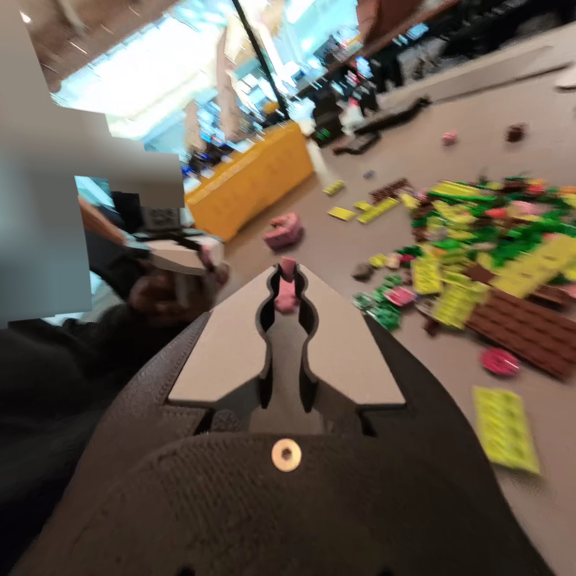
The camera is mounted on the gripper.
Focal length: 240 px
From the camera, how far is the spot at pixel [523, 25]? ~4.8 ft
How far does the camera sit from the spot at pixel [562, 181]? ~0.6 ft
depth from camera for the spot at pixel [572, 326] ~0.4 ft
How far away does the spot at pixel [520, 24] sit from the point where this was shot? ~4.4 ft
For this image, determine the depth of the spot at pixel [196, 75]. ~15.7 ft
